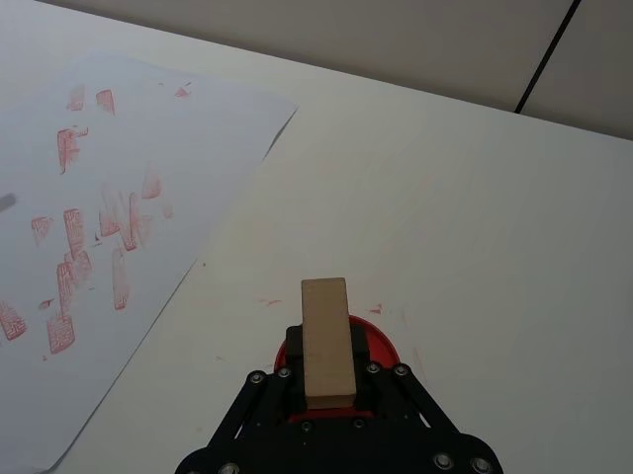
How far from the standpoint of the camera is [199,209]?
26.4 centimetres

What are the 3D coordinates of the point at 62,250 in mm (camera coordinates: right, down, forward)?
(-160, 9, 242)

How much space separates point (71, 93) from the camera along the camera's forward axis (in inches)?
12.54

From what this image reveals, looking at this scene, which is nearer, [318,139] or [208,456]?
[208,456]

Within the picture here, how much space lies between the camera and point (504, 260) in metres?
0.254

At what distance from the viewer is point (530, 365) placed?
0.714 ft

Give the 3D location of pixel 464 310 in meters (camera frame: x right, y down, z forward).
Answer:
(0.088, 0.045, 0.234)

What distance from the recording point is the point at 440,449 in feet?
0.330

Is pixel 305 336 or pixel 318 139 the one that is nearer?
pixel 305 336

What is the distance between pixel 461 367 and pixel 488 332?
0.029 metres

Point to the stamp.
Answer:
(327, 340)

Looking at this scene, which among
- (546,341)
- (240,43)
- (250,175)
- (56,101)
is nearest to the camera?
(546,341)

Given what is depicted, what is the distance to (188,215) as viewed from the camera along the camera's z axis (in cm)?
26.1

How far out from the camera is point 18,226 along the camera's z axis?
0.817ft

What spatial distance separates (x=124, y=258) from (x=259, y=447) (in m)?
0.179

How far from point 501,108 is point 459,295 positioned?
0.220 metres

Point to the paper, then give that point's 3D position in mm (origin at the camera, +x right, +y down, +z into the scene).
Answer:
(130, 217), at (-125, -13, 258)

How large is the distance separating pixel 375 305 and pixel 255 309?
7.1 cm

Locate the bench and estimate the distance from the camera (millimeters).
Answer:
(476, 228), 267 millimeters

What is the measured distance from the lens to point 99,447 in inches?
7.27
